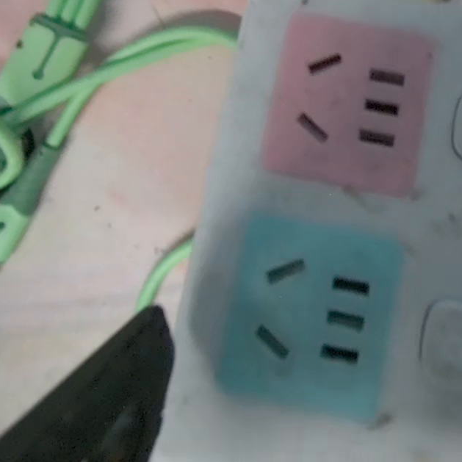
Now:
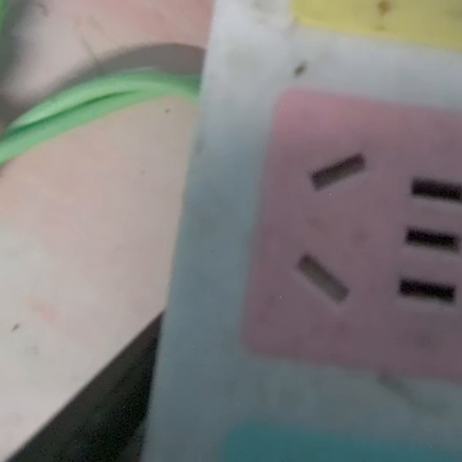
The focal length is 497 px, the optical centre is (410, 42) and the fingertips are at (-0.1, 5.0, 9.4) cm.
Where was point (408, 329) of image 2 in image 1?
[364, 160]
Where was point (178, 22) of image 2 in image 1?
out of view
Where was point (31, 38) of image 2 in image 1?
[117, 6]
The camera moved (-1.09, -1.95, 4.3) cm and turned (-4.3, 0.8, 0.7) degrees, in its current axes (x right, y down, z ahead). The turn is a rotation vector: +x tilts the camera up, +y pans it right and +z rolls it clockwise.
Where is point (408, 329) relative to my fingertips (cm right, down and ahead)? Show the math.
Same point in image 1: (364, 160)
Lens distortion: small
Without the rotation = (364, 160) rotated by (4.3, -0.8, -0.7) degrees = (359, 122)
Parallax in y = 122 - 329 = -207 px
Pixels from centre = 122 - 42 = 80 px
Depth = (focal length × move down - pixels from centre × move ahead) / parallax = (497 × (-1.95) - 80 × 4.3) / (-207) = (-969.15 - 344) / (-207) = -1313.15 / (-207) = 6.3 cm
Right of the camera ≈ 0.0 cm
Down from the camera ≈ 3.4 cm
Offset = (right, down, depth) - fingertips = (0.0, 3.4, 6.3) - (-0.1, 5.0, 9.4) = (0.1, -1.6, -3.1) cm
Would closing now pinch that exact spot? no
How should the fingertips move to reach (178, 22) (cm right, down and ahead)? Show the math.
Same point in image 1: out of view, so can't triangulate
Depth ≈ 10.4 cm
Right of the camera = (x - centre x) × depth / focal length = (178 - 410) × 10.4 / 497 = -4.9 cm
Down from the camera = (y - centre y) × depth / focal length = (22 - 42) × 10.4 / 497 = -0.4 cm
Offset = (right, down, depth) - fingertips = (-4.9, -0.4, 10.4) - (-0.1, 5.0, 9.4) = (-4.8, -5.4, 1.0) cm
Would closing now pinch that exact spot? no
